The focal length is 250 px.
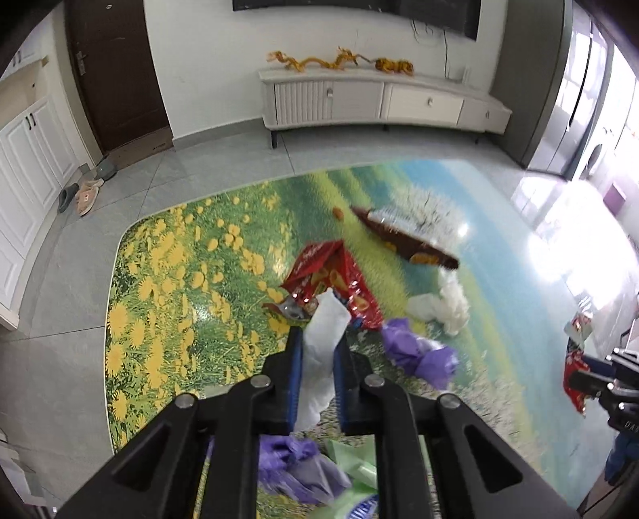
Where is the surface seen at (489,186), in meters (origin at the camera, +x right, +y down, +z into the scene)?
(0.285, -0.125, 0.332)

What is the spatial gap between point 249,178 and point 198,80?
74.2cm

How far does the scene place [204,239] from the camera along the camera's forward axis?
0.253m

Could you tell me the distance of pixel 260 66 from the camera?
106.0cm

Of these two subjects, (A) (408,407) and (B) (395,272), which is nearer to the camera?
(A) (408,407)

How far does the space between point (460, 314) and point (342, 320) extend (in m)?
0.131

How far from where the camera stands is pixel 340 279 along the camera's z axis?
0.175 m

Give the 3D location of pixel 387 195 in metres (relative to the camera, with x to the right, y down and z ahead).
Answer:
(0.086, -0.081, 0.297)

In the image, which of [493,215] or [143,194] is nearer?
[493,215]

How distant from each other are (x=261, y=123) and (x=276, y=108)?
0.356 m

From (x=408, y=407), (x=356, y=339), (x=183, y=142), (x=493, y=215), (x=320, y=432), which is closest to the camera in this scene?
(x=408, y=407)

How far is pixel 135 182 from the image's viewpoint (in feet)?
3.751

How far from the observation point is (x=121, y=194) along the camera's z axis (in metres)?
1.082

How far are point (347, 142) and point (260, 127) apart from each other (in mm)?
563

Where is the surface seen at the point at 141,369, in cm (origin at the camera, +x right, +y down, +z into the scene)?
(-16.3, 9.9, 16.6)

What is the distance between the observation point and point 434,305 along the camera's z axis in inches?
7.69

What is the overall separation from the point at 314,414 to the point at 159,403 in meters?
0.147

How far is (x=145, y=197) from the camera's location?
1.041m

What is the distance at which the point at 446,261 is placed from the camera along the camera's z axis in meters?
0.214

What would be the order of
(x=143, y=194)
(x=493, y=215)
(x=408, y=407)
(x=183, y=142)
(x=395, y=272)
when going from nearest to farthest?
(x=408, y=407) < (x=395, y=272) < (x=493, y=215) < (x=143, y=194) < (x=183, y=142)

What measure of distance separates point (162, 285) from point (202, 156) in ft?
4.269

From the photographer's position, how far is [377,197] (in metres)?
0.293

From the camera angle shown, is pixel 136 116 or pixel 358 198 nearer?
pixel 358 198
